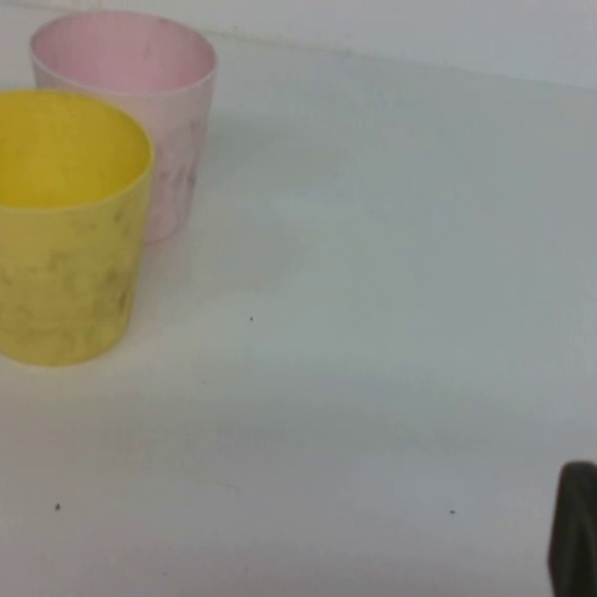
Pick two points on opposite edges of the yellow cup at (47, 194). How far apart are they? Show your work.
Physical size ≈ 10.3 cm
Edges: (13, 91), (101, 352)
Size in the image = √((101 - 13)² + (352 - 91)²) = 275 px
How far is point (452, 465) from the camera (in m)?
0.294
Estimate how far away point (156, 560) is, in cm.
24.6
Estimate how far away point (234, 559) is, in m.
0.251
